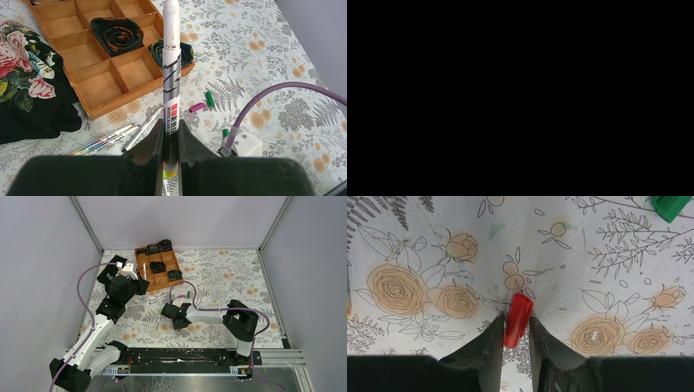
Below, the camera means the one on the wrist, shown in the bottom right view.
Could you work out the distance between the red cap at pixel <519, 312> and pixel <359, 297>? Roughly 11 centimetres.
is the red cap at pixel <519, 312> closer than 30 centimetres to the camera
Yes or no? Yes.
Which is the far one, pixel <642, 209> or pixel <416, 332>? Pixel <416, 332>.
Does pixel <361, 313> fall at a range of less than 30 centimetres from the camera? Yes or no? Yes.
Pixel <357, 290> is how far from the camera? Roughly 14 centimetres.
